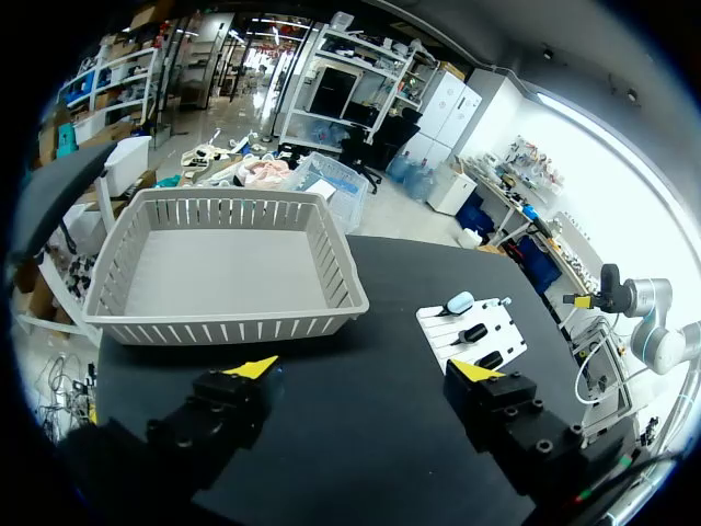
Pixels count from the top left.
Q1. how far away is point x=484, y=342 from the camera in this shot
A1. 402 mm

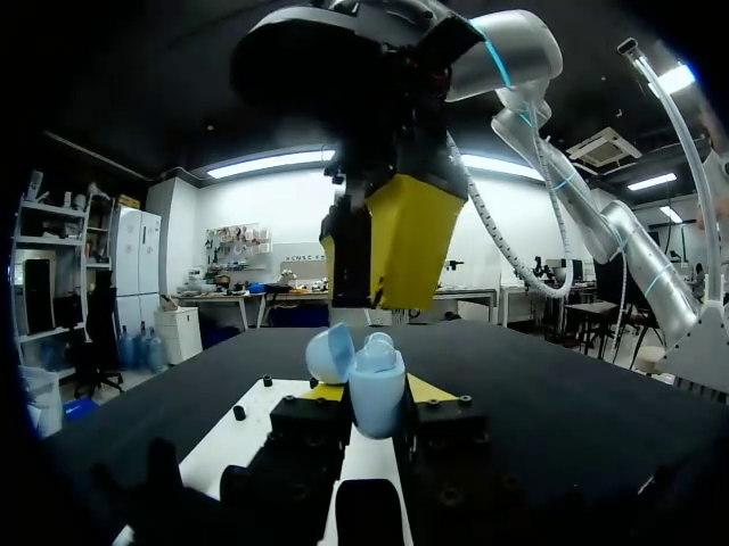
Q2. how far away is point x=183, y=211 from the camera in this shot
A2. 2623 mm

